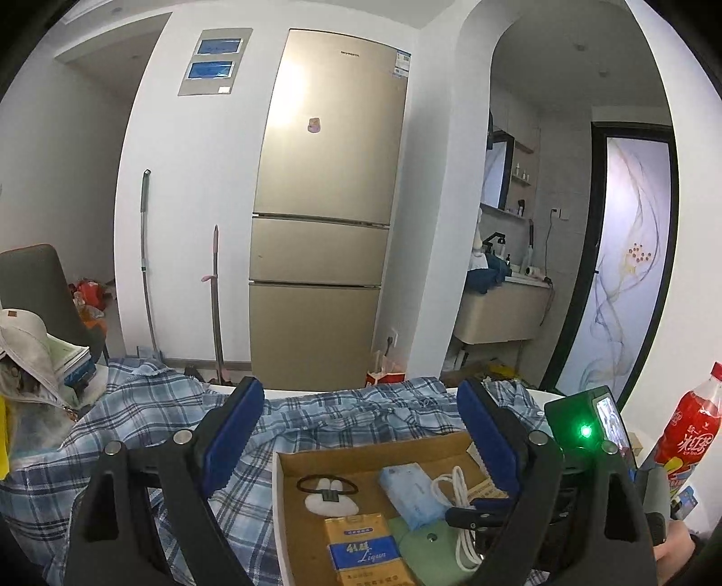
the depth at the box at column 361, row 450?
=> About 25.4 cm
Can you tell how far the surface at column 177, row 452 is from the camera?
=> About 6.2 cm
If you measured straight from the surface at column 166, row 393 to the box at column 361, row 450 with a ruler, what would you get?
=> About 26.4 cm
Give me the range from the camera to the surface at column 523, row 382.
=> About 192.3 cm
